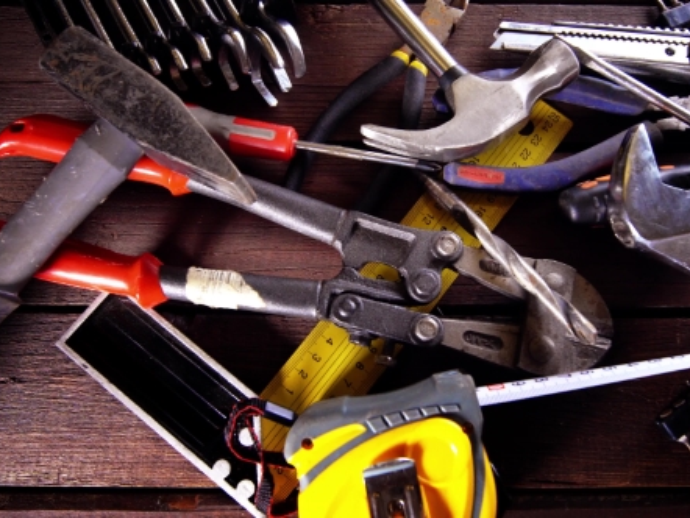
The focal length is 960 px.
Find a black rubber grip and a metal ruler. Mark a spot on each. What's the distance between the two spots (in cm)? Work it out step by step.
Black rubber grip: at (405, 124), depth ≈ 57.8 cm
Metal ruler: at (355, 361), depth ≈ 56.4 cm
Difference across the image ≈ 14.5 cm
Depth difference = 57.8 − 56.4 = 1.4 cm
Total distance = √(difference across the image² + depth difference²) = √(14.5² + 1.4²) = 14.6 cm
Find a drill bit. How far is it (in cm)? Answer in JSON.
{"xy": [512, 262], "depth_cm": 52.9}
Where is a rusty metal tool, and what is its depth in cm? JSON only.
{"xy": [362, 294], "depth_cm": 52.8}
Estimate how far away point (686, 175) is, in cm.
56.0
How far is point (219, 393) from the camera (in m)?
0.553
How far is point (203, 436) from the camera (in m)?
0.548
